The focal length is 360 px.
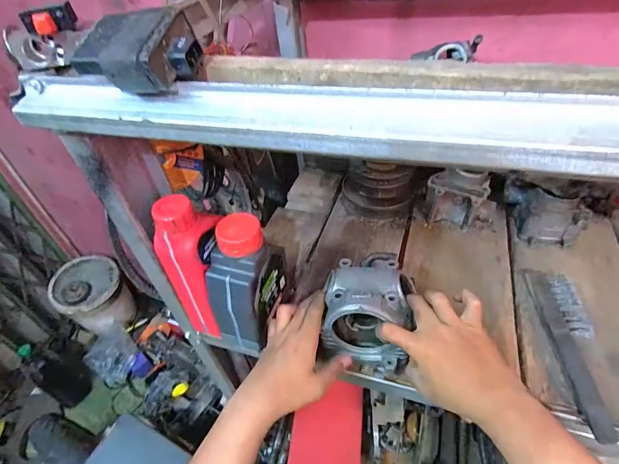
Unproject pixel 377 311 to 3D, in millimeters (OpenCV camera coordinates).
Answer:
(80, 93, 425)

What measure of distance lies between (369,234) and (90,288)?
140.3cm

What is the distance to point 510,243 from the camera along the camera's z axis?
25.44 inches

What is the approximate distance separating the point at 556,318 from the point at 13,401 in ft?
7.031

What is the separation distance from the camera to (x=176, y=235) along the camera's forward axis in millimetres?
400

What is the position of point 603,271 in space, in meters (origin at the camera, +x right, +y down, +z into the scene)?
(0.476, 0.064, 0.589)

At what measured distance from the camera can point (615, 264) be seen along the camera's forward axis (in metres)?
0.593

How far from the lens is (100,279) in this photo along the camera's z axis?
1.583 meters

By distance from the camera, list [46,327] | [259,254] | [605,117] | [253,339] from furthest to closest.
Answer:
[46,327] > [253,339] > [259,254] > [605,117]

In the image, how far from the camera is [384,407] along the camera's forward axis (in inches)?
34.49

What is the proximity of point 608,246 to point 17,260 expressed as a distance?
2.022 meters

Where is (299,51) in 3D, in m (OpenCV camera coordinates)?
(-0.022, -0.395, 0.796)

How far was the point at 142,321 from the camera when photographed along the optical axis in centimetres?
176.7

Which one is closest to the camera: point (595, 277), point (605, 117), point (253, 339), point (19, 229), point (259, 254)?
point (605, 117)

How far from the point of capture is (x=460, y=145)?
21.1 cm

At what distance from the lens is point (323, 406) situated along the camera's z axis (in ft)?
3.027

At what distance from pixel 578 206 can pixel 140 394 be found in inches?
67.44

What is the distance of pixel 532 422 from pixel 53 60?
20.50 inches

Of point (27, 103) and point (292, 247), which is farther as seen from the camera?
point (292, 247)

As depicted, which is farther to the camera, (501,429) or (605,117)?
(501,429)

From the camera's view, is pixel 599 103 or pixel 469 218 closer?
pixel 599 103

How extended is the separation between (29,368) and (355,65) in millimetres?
1726

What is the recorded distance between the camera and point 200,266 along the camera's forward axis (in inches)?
17.05
